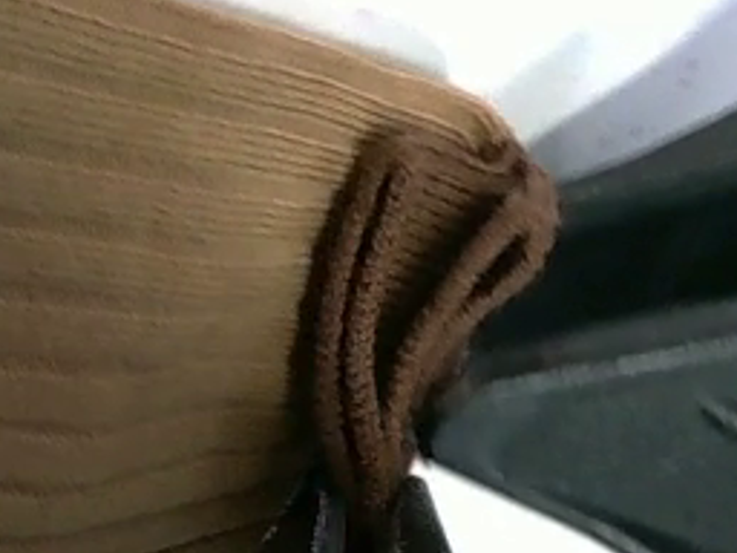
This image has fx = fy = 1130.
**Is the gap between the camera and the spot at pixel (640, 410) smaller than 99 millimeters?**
no

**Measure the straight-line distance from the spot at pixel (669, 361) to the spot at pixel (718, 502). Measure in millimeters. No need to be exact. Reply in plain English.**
They're about 26 millimeters apart.

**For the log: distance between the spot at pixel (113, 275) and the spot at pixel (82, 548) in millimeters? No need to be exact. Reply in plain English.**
Straight line: 33 millimeters.

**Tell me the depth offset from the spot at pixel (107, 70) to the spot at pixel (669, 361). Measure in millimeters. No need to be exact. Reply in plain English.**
The gap is 32 millimeters.

